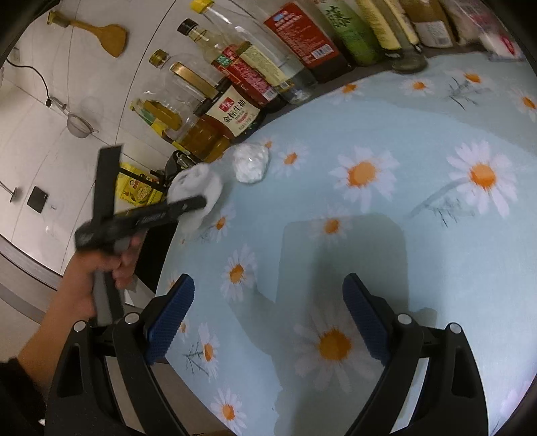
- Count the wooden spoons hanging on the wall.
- one
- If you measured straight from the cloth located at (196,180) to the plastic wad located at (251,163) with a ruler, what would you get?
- 3.1 inches.
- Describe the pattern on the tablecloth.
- daisies
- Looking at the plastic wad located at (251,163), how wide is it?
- 1.8 inches.
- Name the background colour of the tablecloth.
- light blue
